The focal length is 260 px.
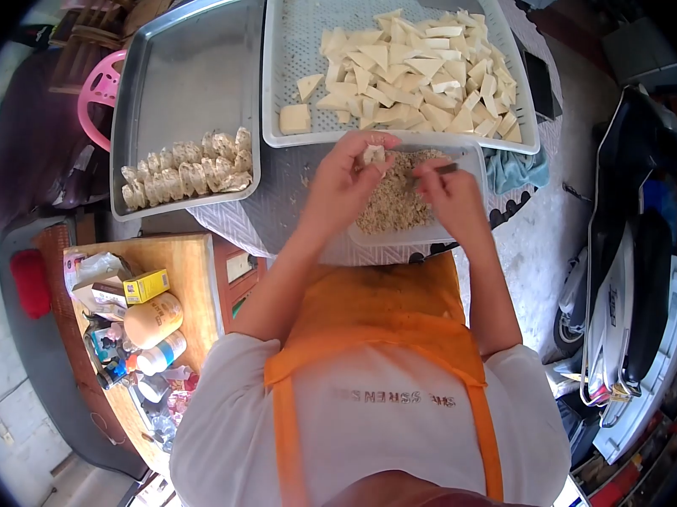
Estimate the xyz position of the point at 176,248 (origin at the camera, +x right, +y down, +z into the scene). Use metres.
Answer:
(-0.409, -0.019, 0.565)

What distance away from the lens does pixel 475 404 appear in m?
0.18

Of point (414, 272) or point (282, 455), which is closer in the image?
point (282, 455)

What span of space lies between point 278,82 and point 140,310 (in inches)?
21.61

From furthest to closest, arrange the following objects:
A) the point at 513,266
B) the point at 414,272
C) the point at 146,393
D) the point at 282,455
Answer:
the point at 513,266 > the point at 146,393 > the point at 414,272 > the point at 282,455

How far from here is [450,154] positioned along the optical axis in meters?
0.36

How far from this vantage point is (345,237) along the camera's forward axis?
0.42 metres

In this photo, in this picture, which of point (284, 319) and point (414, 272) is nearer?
point (284, 319)

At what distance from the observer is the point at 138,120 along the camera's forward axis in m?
0.36

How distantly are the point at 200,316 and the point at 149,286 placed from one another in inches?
6.31

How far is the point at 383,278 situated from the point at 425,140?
9.08 inches

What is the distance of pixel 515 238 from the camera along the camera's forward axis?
42.27 inches

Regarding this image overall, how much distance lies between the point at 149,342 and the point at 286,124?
0.56m

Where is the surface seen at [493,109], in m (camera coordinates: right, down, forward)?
(0.259, -0.245, 0.329)

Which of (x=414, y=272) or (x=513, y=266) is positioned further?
(x=513, y=266)

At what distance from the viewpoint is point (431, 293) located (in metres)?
0.43

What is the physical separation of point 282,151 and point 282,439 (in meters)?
0.39

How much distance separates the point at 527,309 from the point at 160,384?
65.56 inches

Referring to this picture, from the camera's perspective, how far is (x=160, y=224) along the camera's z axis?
1.06m

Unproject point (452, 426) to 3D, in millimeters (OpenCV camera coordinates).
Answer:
(97, 143, 166)

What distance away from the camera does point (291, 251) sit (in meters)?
0.29

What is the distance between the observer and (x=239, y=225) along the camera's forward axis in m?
0.41

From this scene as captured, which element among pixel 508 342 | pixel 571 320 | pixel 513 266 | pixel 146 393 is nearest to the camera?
pixel 508 342
